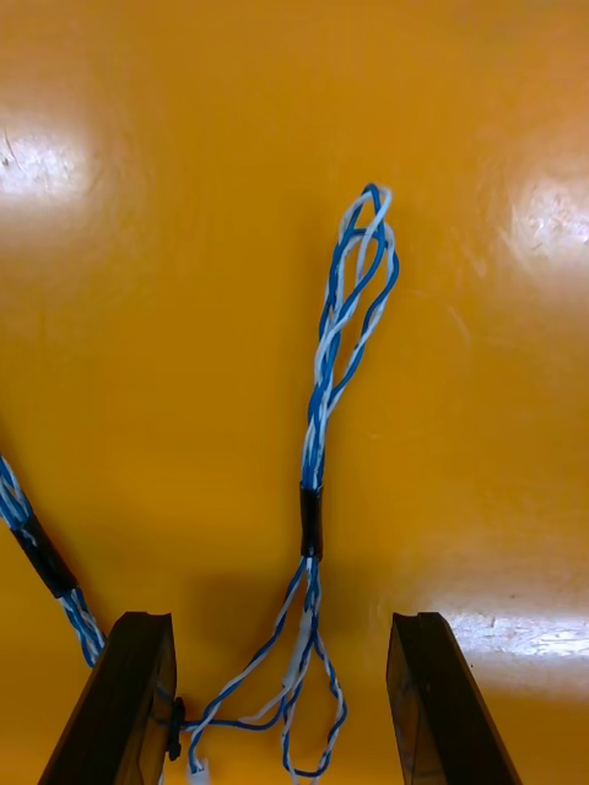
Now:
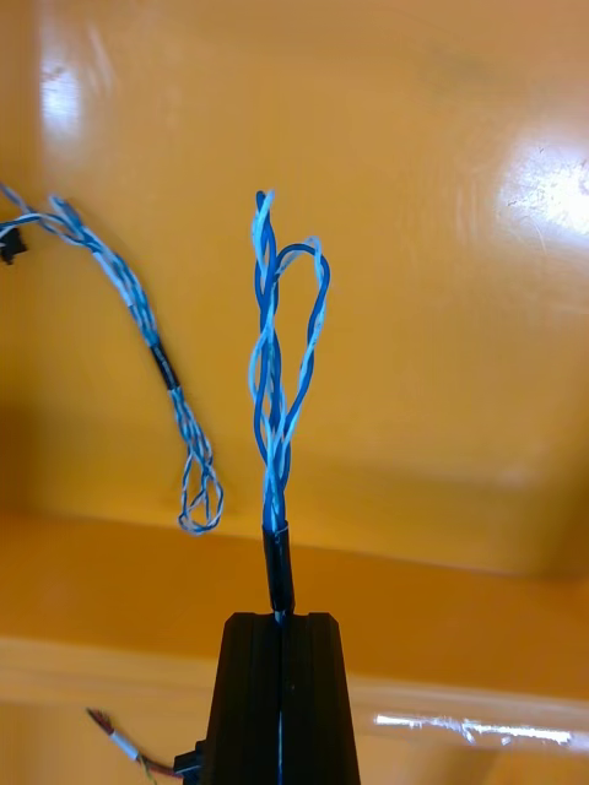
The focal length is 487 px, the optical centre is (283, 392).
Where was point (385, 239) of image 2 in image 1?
[416, 313]
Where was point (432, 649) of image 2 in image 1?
out of view
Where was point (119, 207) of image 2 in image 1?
out of view
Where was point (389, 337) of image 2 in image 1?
[436, 480]
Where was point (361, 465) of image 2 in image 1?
hidden
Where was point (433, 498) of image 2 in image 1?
[534, 730]
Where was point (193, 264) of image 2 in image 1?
[76, 383]
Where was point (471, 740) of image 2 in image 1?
out of view
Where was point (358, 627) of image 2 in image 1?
out of view
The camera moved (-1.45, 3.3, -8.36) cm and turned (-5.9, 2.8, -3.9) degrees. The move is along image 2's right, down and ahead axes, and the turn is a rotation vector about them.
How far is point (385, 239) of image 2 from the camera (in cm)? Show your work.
In image 1: (416, 313)
Lens distortion: small
With the camera's turn undone = (416, 313) rotated by (5.9, -2.8, 3.9) degrees = (400, 270)
Shift in y = 270 - 239 = 31 px
Pixels from centre = 270 - 392 = -122 px
Depth = (focal length × move down - pixels from centre × move ahead) / shift = (487 × 3.3 - (-122) × (-8.36)) / 31 = (1607.1 - 1019.92) / 31 = 587.18 / 31 = 18.9 cm
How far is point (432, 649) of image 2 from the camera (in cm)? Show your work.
In image 1: out of view, so can't triangulate
Depth ≈ 19.5 cm
